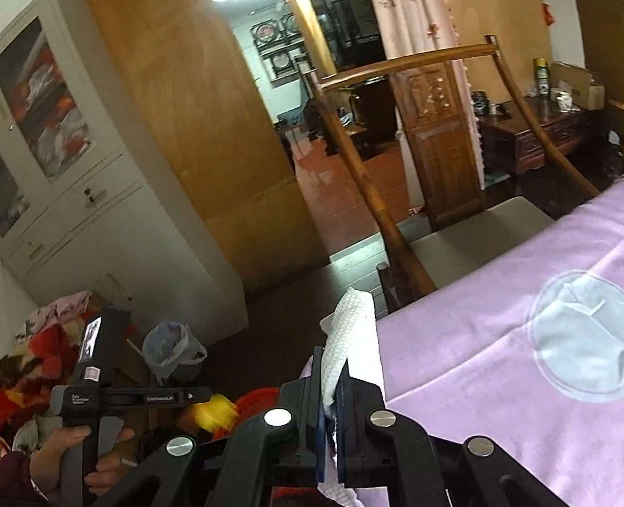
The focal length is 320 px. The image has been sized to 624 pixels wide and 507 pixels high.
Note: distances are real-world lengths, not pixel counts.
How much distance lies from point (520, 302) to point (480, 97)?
1.726 metres

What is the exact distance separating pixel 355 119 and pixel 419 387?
3.354m

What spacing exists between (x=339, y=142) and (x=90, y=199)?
93.5 centimetres

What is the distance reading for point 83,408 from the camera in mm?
186

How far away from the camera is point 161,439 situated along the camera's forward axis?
0.894 m

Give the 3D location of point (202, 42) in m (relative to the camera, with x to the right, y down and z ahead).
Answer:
(-0.501, -0.951, 1.115)

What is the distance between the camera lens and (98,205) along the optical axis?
3.195ft

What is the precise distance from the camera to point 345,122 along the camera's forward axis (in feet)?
10.596

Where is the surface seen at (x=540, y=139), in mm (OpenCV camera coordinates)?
(584, -311, 620)

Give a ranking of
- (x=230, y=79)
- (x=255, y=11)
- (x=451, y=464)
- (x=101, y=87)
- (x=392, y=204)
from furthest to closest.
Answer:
1. (x=255, y=11)
2. (x=392, y=204)
3. (x=230, y=79)
4. (x=101, y=87)
5. (x=451, y=464)

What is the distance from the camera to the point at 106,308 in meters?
0.249

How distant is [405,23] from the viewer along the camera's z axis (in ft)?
4.157

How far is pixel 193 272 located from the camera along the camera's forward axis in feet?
4.115

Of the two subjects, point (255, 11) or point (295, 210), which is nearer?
point (295, 210)

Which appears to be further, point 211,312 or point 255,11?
point 255,11

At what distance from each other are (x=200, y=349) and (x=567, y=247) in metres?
1.383

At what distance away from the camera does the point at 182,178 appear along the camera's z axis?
4.604 ft

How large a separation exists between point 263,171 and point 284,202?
0.207 metres

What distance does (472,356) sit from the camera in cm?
26.6

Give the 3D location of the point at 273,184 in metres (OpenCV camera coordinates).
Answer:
(-0.198, -0.352, 1.569)

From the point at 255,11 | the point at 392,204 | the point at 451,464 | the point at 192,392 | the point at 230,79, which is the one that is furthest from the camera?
the point at 255,11

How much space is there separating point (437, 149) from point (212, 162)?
106.5 centimetres

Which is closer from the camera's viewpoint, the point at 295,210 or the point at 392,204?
the point at 295,210
